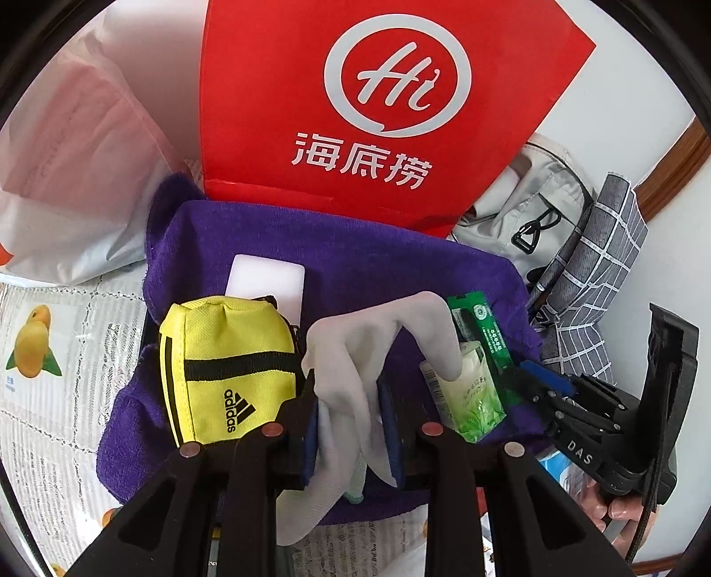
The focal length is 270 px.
what is distance of pixel 549,415 to the camera
13.8 centimetres.

Which one is closer up, pixel 349,464 or pixel 433,147?
Pixel 349,464 is closer.

Looking at this photo, what's the depth of pixel 558,385?
16.7 centimetres, roughly.

